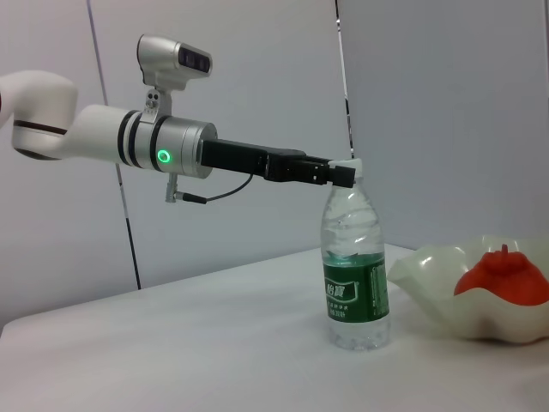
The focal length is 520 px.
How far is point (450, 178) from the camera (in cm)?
72.6
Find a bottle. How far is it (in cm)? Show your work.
Location: (352, 238)
Endpoints: (345, 160), (360, 349)
Size in the image = √((360 − 345)² + (349 − 160)²) = 190 px
Actual size ≈ 17.6 cm
Depth = focal length × actual size / size in the image = 520 × 17.6 / 190 = 48.2 cm
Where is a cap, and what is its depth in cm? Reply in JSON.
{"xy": [355, 163], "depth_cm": 47.5}
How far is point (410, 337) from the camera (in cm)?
50.7
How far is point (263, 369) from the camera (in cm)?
47.6
